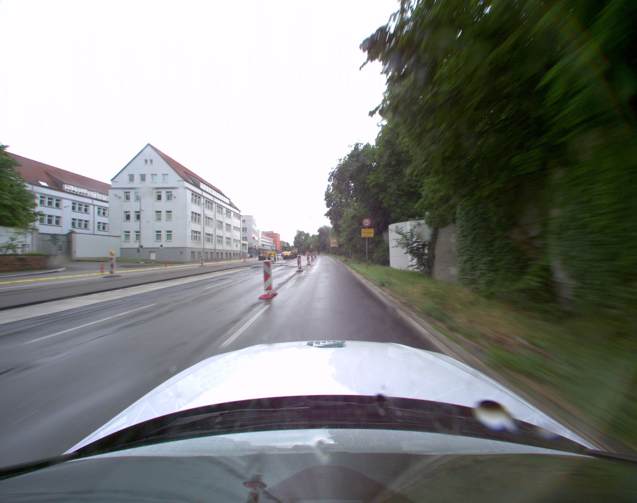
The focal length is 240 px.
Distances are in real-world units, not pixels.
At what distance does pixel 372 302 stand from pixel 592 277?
4467 millimetres

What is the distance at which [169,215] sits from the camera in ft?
150

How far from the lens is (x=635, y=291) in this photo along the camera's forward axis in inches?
143

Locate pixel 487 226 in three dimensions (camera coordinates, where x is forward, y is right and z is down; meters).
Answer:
(7.96, 5.49, -0.79)

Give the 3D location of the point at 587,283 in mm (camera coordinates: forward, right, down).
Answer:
(4351, 4827, 605)

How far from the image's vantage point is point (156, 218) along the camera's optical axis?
4535 cm

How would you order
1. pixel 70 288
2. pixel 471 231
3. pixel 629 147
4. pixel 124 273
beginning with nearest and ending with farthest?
pixel 629 147 → pixel 471 231 → pixel 70 288 → pixel 124 273

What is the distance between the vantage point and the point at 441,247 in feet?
42.0

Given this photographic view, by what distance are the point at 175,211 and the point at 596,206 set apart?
5273cm

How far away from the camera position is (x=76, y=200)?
54631 mm

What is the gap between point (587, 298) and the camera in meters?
4.21

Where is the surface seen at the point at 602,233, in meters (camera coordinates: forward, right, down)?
(4.01, 4.69, -0.27)

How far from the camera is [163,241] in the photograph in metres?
45.0

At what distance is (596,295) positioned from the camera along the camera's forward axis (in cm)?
421

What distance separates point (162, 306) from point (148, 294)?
284 cm

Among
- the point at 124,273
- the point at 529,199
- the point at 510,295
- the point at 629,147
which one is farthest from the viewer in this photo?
the point at 124,273

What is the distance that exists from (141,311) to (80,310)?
6.41ft

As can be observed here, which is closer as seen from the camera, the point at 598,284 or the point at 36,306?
the point at 598,284

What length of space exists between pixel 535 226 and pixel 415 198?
1516cm

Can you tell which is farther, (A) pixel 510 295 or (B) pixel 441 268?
(B) pixel 441 268

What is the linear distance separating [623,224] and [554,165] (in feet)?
5.95

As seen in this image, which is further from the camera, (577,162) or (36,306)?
(36,306)

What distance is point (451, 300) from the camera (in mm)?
6574
